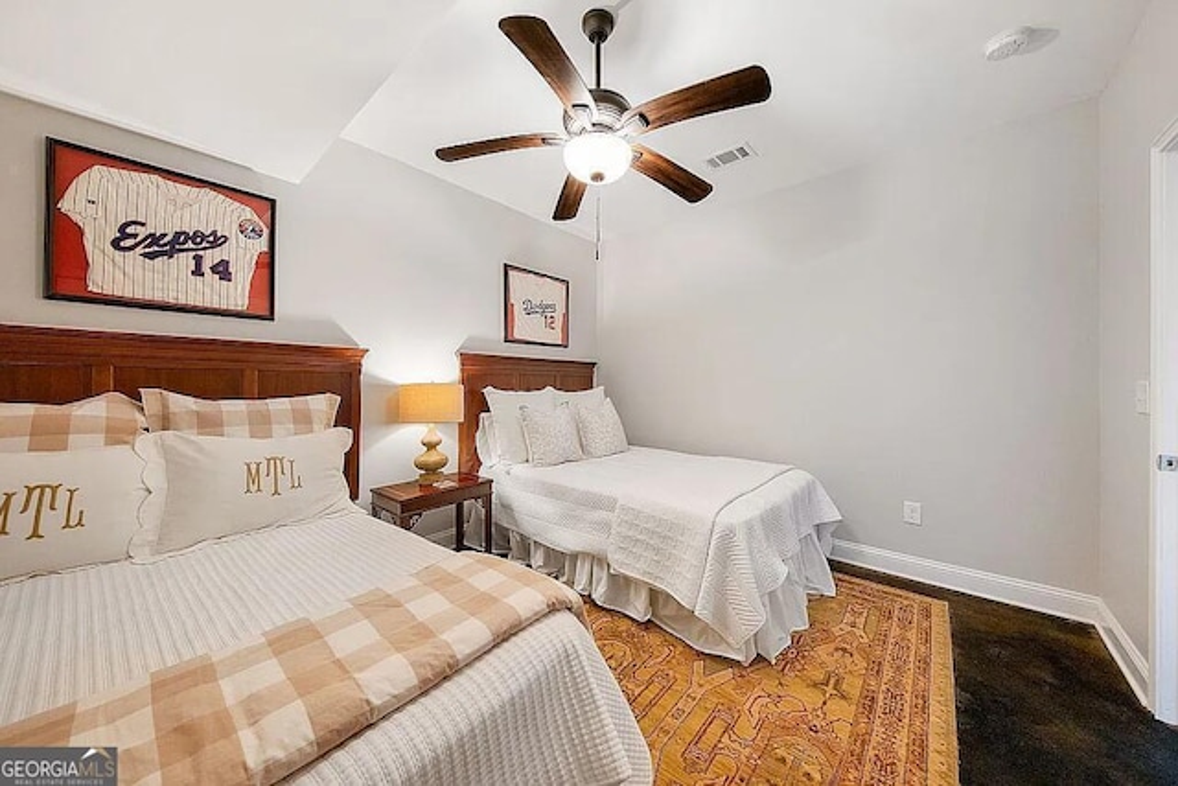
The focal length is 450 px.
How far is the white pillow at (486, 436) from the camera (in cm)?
317.0
